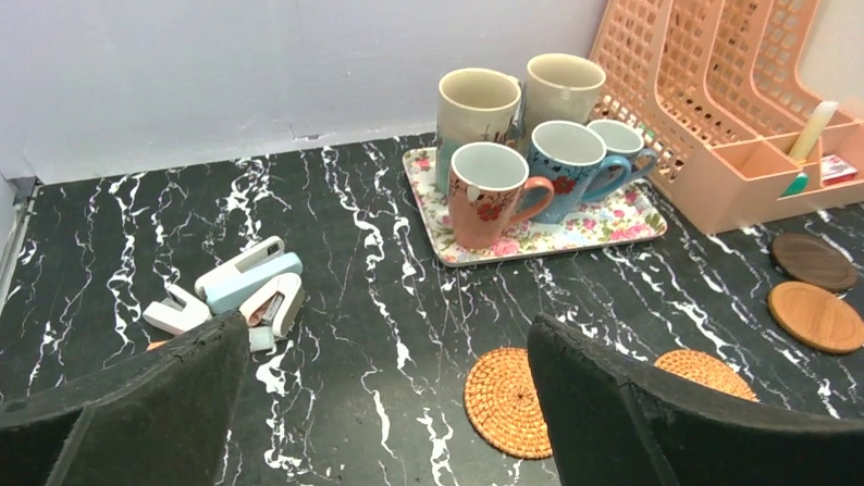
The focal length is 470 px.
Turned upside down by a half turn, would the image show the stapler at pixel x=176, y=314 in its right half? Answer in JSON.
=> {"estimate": "yes"}
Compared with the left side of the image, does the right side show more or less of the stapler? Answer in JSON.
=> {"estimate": "less"}
